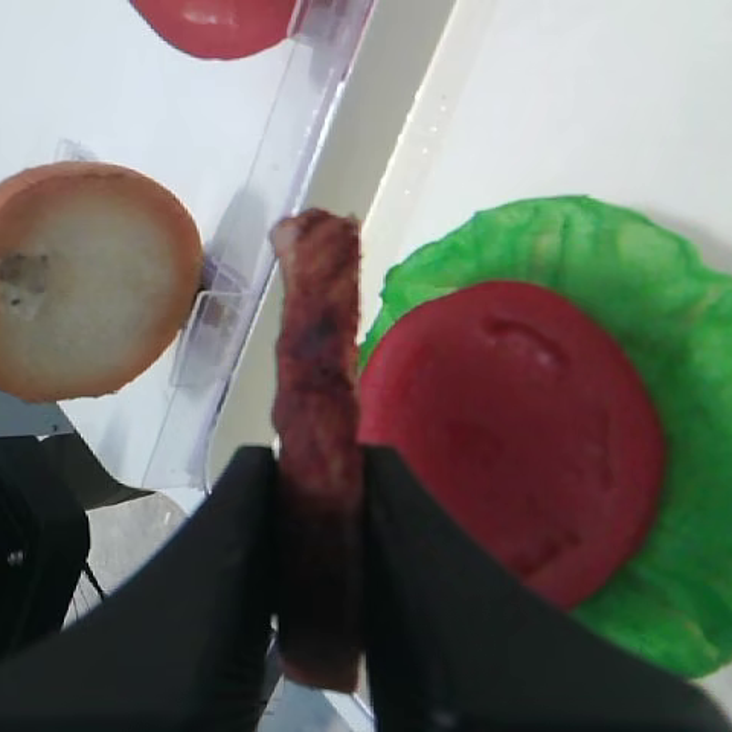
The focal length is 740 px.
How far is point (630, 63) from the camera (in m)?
0.191
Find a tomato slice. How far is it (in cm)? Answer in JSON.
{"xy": [517, 410], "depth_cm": 17.4}
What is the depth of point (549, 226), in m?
0.180
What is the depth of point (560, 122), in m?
0.204
